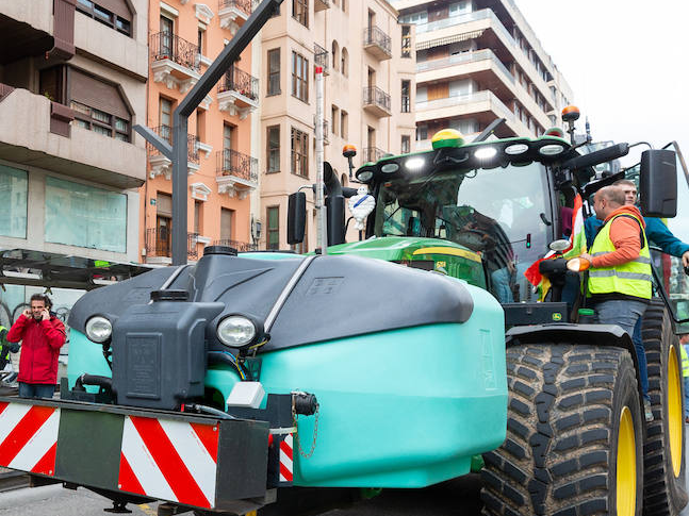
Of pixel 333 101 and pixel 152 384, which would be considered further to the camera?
pixel 333 101

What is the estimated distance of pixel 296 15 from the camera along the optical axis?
31634 millimetres

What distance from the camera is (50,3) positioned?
1861 cm

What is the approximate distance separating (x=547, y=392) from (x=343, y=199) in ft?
10.5

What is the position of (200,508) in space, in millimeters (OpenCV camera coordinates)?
(-514, 895, 2698)

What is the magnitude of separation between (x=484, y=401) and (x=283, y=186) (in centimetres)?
2724

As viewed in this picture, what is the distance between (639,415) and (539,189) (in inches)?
72.8

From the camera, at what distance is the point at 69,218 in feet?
66.2

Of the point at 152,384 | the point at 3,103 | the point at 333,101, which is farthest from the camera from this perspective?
the point at 333,101

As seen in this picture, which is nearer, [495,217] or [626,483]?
[626,483]

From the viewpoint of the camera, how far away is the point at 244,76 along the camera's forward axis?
2928 cm

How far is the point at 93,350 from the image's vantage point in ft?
11.8

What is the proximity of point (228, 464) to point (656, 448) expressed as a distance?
4006mm

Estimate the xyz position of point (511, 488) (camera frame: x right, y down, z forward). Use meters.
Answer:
(0.77, 1.09, 3.83)

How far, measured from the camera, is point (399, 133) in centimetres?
4252

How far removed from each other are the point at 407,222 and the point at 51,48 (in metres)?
15.9

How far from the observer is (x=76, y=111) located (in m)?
20.0

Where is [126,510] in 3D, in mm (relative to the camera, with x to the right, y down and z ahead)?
(-1015, 1181, 3466)

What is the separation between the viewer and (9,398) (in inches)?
125

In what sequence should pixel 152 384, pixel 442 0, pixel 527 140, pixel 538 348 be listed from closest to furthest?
pixel 152 384 → pixel 538 348 → pixel 527 140 → pixel 442 0

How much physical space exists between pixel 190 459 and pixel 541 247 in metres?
3.81

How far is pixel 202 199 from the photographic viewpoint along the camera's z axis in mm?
27390

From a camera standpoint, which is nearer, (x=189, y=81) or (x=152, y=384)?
(x=152, y=384)
